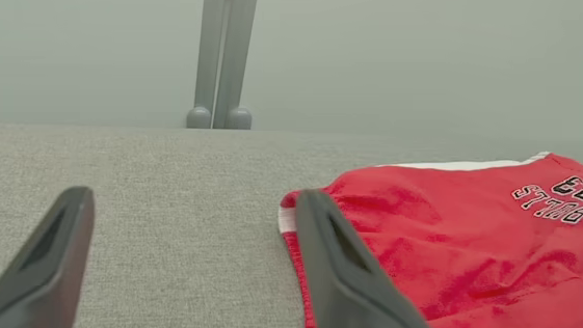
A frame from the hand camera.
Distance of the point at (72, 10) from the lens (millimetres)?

~669 millimeters

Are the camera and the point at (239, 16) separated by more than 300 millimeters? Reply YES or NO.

YES

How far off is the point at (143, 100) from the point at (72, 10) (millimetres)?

~173 millimeters

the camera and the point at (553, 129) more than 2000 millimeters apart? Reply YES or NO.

NO

